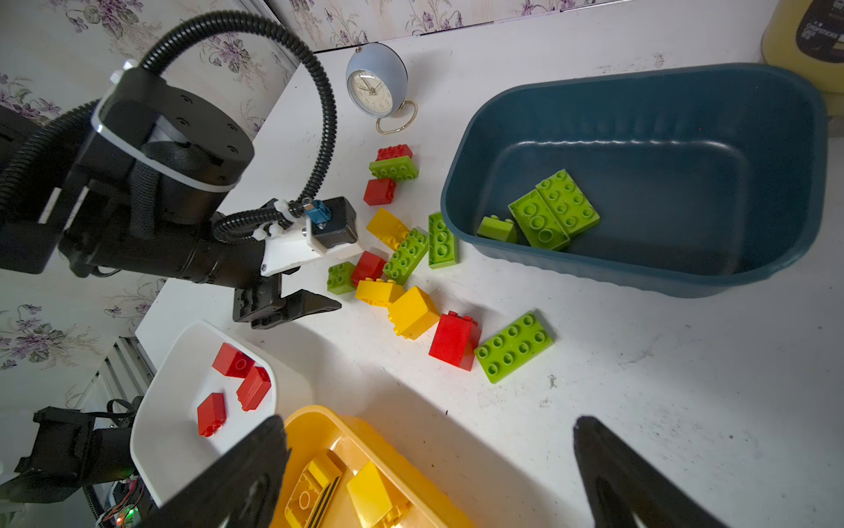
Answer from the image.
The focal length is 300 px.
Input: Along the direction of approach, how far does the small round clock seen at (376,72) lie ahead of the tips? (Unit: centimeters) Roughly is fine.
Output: 40 cm
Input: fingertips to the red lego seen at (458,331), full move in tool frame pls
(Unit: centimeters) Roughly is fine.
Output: right by 3 cm; down by 8 cm; forward by 15 cm
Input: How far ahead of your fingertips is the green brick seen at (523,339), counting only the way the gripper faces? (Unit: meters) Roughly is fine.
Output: 0.14 m
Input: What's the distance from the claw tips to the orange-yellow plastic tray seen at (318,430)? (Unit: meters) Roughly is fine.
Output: 0.25 m
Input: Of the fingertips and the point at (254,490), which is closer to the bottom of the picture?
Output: the point at (254,490)
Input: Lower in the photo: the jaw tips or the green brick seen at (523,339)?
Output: the jaw tips
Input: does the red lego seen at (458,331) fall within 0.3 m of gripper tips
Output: yes
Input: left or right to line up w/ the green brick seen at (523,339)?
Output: right
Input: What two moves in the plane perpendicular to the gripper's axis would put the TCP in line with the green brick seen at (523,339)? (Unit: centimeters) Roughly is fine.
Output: right by 9 cm; down by 9 cm
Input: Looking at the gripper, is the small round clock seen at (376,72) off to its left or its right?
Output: left
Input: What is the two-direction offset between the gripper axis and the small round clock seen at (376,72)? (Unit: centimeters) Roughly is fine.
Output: left by 6 cm; up by 12 cm
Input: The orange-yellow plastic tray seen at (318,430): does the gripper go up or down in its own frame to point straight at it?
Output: down
